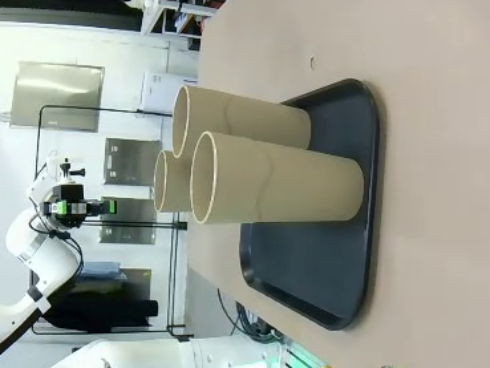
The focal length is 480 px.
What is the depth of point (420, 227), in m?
0.390
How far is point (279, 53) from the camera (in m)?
0.664
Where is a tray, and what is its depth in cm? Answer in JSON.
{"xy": [310, 267], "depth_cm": 56.6}
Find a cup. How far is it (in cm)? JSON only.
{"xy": [201, 109], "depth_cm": 50.9}
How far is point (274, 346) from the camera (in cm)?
96.8
